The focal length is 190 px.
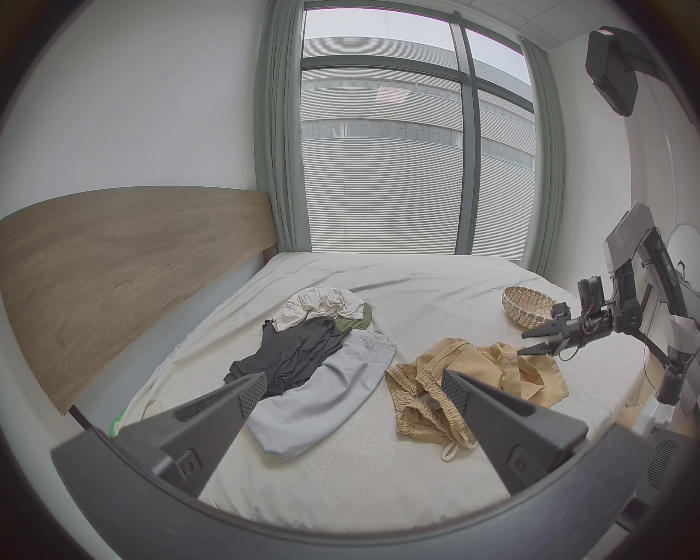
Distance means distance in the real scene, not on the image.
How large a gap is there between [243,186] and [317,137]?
699 mm

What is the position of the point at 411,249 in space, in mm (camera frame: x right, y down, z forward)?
(535, -262, 1577)

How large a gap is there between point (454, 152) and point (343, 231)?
1187mm

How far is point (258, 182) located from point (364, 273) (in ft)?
3.42

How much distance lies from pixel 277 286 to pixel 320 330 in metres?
0.43

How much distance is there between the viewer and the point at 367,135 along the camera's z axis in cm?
124.7

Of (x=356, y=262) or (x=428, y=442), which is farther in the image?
(x=356, y=262)

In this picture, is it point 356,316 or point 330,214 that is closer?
point 356,316

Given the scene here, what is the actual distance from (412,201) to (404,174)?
227 millimetres

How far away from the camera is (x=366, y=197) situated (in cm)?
142.5

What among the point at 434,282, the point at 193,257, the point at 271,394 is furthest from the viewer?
the point at 434,282

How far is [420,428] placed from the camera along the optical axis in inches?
10.85

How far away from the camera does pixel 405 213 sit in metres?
1.48

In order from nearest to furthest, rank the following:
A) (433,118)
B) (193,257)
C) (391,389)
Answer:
1. (391,389)
2. (193,257)
3. (433,118)

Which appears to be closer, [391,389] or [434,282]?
[391,389]

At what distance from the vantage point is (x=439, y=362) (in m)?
0.35

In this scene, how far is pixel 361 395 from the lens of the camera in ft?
1.18

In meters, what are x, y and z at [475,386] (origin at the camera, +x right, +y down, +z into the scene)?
(0.058, 0.048, 0.069)

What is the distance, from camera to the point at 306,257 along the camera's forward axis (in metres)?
1.28

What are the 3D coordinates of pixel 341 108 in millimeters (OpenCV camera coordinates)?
(-63, -1347, 1159)

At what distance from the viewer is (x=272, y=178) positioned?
1206 millimetres

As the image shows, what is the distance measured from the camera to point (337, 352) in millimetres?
443

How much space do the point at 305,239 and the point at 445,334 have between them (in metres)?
1.19
